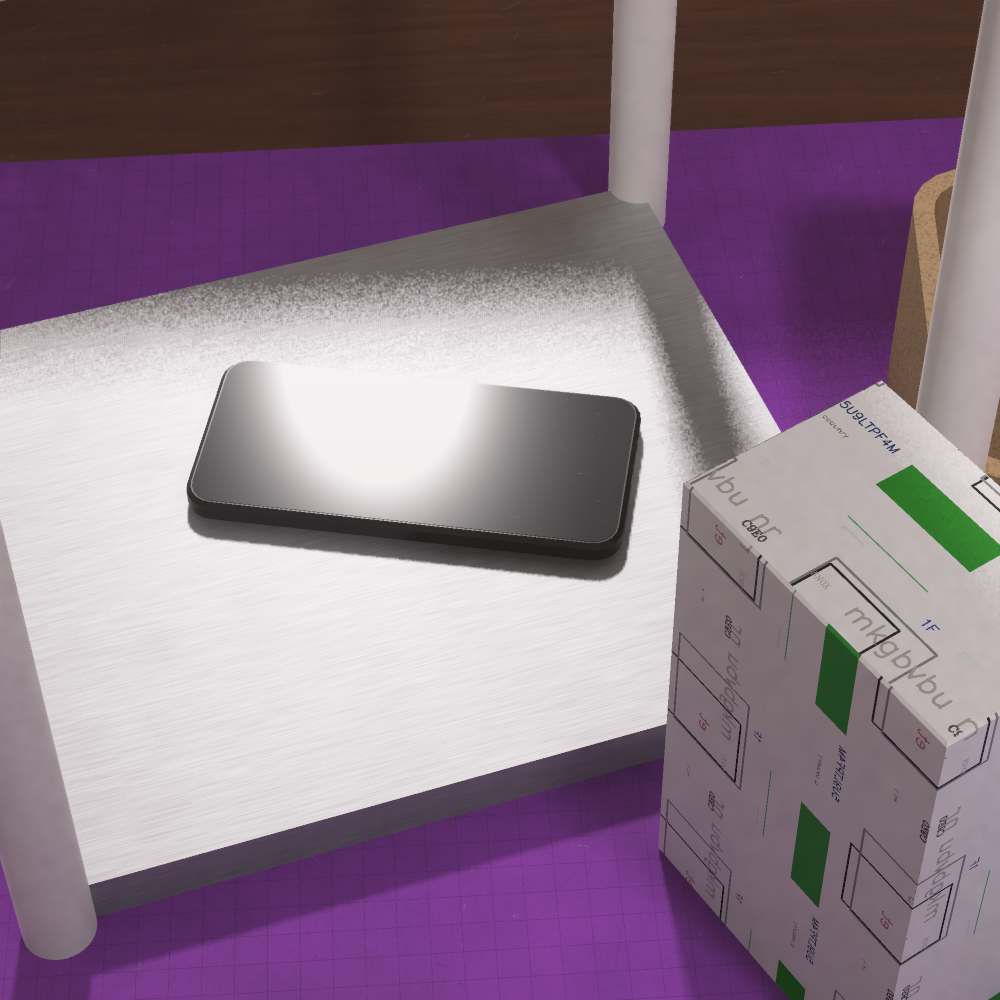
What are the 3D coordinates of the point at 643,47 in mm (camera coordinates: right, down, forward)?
(49, -155, 828)

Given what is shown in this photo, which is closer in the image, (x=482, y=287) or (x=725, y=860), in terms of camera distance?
(x=725, y=860)

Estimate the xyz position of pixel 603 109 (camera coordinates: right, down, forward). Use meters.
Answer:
(0.050, -0.187, 1.160)

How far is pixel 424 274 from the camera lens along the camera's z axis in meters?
0.85

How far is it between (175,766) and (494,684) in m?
0.10

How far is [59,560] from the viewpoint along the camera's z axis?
0.77m

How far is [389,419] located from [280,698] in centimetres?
11.3

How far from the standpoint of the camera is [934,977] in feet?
2.05

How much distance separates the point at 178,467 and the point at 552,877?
0.632ft

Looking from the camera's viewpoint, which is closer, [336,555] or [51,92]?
[336,555]

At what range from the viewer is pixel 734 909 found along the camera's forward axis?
68.1 cm

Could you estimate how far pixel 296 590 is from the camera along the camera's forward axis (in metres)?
0.76

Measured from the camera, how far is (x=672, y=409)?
809 mm

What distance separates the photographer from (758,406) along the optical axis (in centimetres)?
81.0

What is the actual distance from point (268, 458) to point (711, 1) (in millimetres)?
434

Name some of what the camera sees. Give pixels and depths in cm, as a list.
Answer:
- phone (418, 459): 78.3 cm

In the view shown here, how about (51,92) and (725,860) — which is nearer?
(725,860)

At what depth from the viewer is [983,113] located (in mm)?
575
